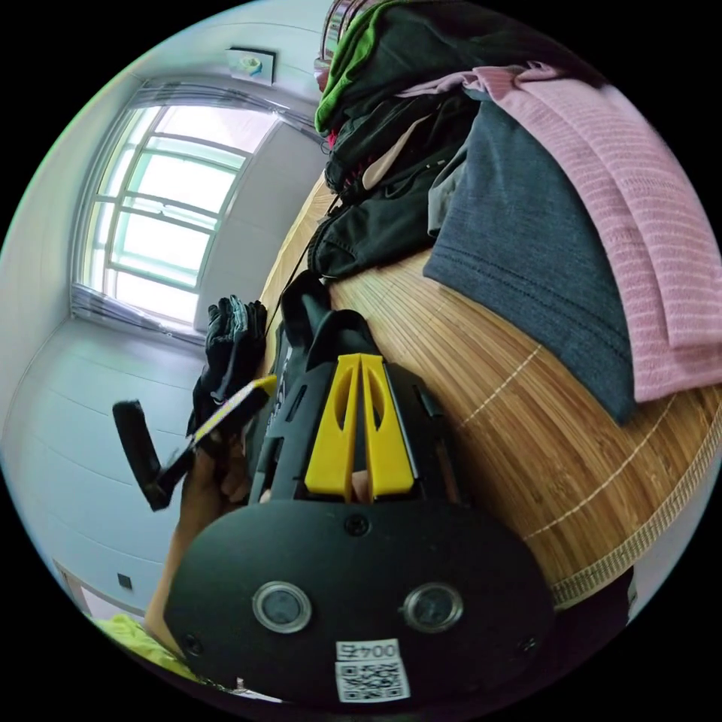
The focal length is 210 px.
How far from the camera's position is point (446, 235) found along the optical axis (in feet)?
0.430

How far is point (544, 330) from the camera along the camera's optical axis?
0.078m

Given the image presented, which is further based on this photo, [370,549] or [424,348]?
[424,348]

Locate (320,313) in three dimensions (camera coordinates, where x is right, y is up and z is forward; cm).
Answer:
(-6.1, 7.7, 28.6)

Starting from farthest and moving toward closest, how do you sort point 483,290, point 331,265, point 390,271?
point 331,265 → point 390,271 → point 483,290

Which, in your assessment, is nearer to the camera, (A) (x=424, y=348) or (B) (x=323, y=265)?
(A) (x=424, y=348)

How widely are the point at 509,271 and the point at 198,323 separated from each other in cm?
296.9

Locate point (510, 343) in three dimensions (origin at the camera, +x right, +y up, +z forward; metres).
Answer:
(0.083, 0.015, 0.103)

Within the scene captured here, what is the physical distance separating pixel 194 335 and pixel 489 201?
293.4cm

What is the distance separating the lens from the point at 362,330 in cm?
21.7

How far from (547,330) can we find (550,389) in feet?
0.095

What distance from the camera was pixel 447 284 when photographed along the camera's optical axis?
13.3 cm

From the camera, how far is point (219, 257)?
1765mm

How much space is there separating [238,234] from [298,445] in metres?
2.497

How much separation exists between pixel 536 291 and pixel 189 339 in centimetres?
301.2

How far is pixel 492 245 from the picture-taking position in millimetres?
99

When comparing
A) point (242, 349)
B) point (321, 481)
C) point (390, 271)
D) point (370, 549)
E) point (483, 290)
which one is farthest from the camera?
point (242, 349)

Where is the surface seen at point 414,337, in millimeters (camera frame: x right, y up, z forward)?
(41, 26, 166)

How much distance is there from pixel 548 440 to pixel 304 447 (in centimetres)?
10.9

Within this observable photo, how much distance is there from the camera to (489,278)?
0.105 metres

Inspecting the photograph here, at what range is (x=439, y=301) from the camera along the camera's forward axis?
155mm

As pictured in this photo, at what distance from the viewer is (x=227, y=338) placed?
66.2 centimetres
